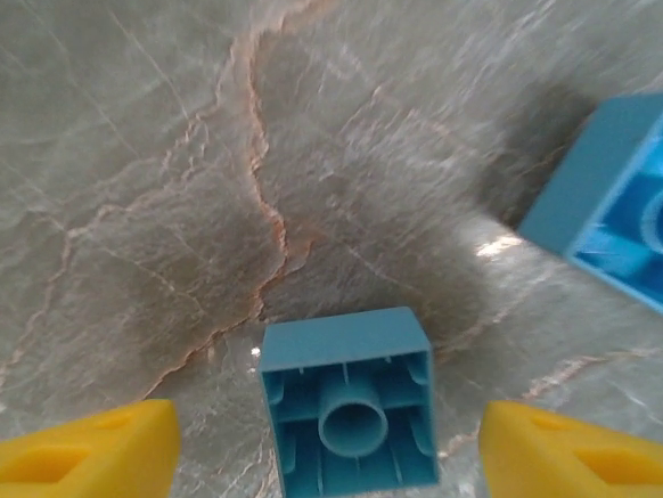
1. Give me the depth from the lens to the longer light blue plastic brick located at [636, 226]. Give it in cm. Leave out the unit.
8.0
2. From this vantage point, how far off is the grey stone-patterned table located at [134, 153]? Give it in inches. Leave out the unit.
3.6
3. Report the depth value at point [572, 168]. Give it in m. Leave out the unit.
0.087
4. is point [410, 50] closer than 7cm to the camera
no
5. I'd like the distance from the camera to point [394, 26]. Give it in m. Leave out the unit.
0.088
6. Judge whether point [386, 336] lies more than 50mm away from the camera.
yes
